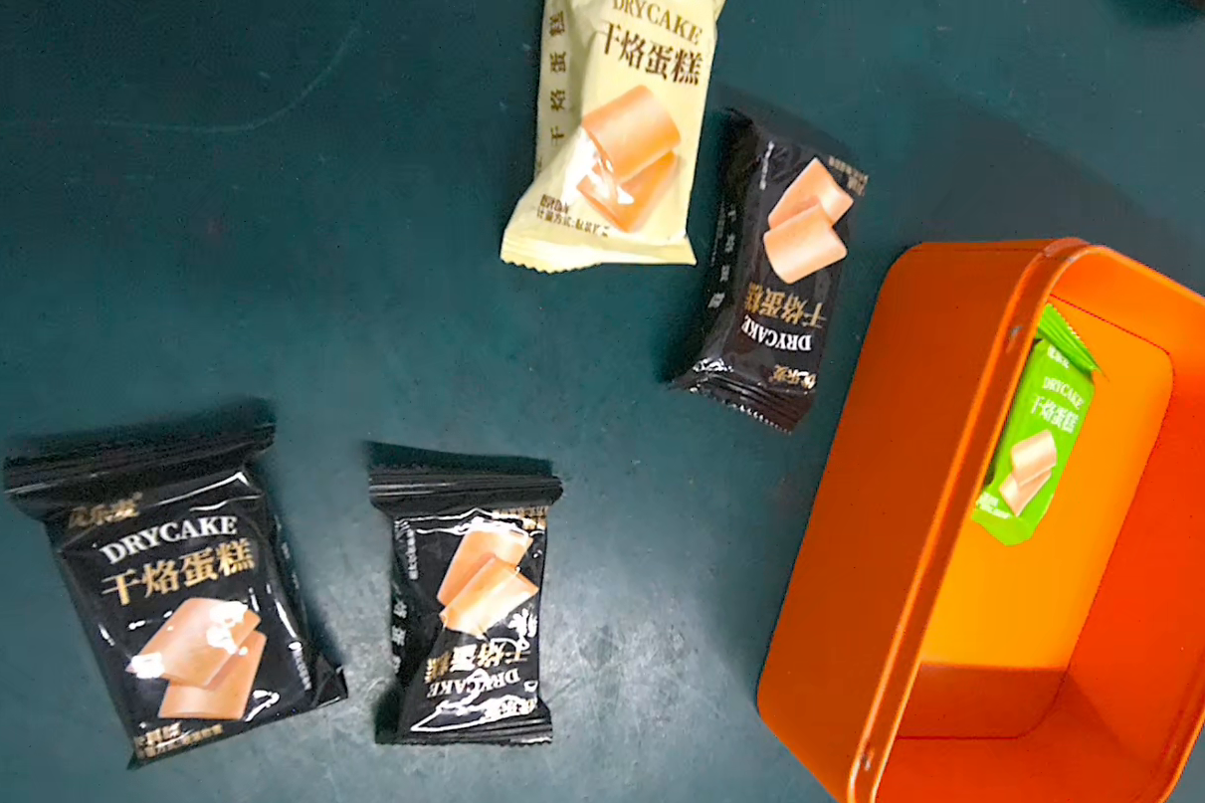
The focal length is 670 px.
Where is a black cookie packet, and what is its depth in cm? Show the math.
Pixel: (791, 190)
Endpoints: (711, 259), (836, 289)
Size in the image = √((836 − 711)² + (289 − 259)²) = 129 px
Real size ≈ 4.0 cm
Distance = focal length × real size / size in the image = 670 × 4.0 / 129 = 20.8 cm
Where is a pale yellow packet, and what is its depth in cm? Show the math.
Pixel: (632, 4)
Endpoints: (540, 86), (705, 97)
Size in the image = √((705 − 540)² + (97 − 86)²) = 165 px
Real size ≈ 4.2 cm
Distance = focal length × real size / size in the image = 670 × 4.2 / 165 = 17.1 cm
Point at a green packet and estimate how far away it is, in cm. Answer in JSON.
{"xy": [1057, 381], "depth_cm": 25.2}
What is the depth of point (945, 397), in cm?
19.9
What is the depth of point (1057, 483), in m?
0.266
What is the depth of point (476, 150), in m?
0.171
